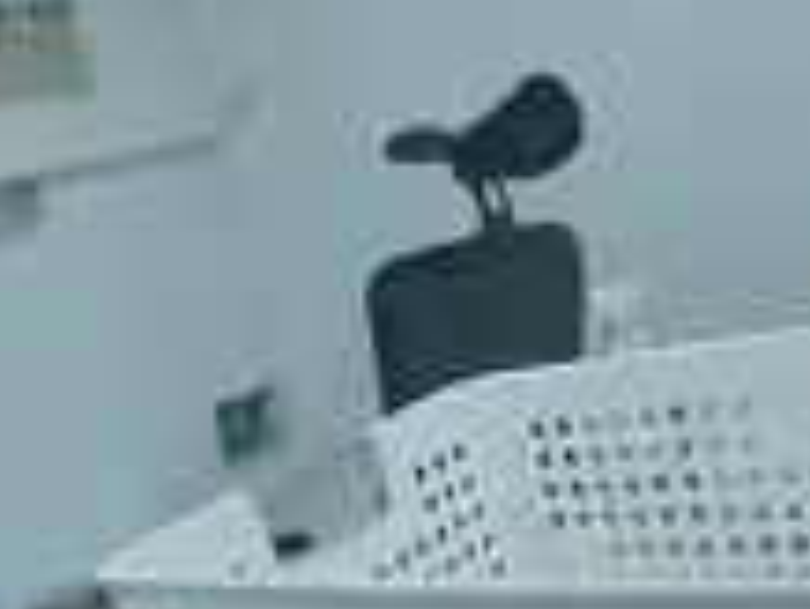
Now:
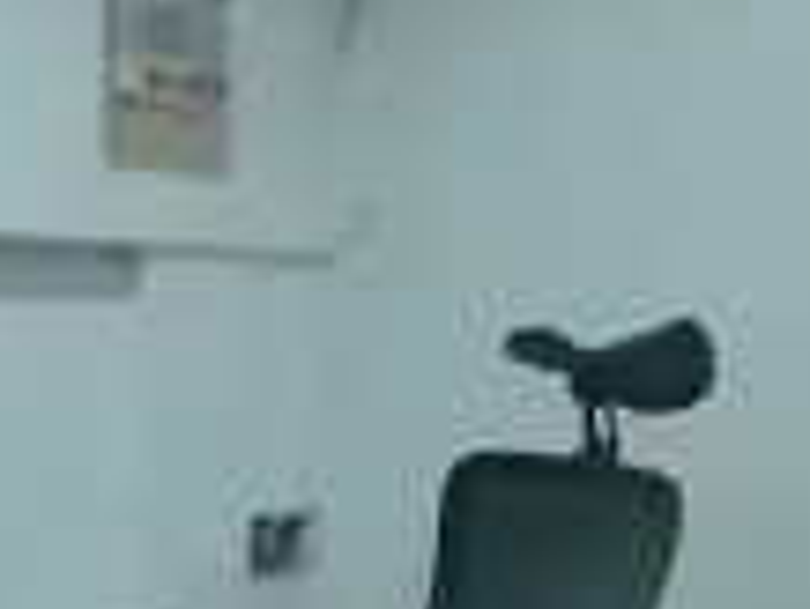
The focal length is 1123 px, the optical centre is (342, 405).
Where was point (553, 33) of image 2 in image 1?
out of view
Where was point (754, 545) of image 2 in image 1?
[687, 293]
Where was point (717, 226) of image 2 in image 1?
out of view
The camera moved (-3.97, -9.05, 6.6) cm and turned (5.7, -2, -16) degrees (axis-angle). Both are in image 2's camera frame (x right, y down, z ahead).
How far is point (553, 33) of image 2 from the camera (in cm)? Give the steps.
In image 1: out of view, so can't triangulate
Depth ≈ 292.3 cm
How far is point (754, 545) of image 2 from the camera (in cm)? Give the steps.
In image 1: (687, 293)
Lens distortion: too large to triangulate
Depth ≈ 260.7 cm
